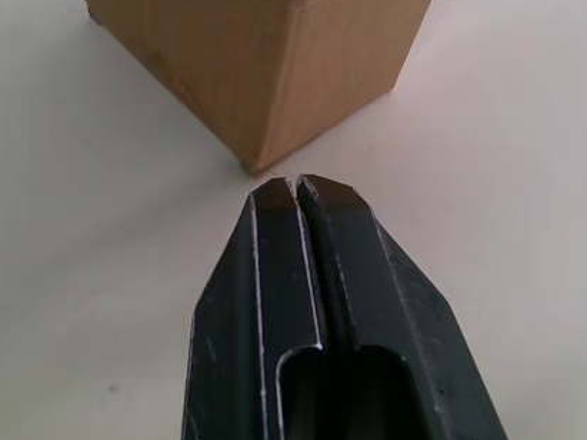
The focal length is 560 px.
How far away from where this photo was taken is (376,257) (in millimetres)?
71

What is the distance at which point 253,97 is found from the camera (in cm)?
15.7

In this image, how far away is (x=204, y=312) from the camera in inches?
2.63

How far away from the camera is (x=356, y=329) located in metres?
0.063

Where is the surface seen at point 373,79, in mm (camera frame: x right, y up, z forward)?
(27, 47, 186)

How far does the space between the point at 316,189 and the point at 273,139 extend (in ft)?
0.281

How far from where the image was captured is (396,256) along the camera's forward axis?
7.3 centimetres

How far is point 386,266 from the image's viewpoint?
0.070m

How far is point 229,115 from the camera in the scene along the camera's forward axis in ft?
0.557

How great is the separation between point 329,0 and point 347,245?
0.087 meters

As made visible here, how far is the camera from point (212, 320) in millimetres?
65

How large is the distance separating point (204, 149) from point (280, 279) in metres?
0.116

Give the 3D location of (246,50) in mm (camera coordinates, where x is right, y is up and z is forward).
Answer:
(-13, 47, 150)

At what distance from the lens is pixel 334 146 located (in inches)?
7.47

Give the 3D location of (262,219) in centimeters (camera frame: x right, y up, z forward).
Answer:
(-0.4, 0.0, 7.6)

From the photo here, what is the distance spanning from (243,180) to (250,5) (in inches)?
2.11

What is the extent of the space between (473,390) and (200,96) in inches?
5.37
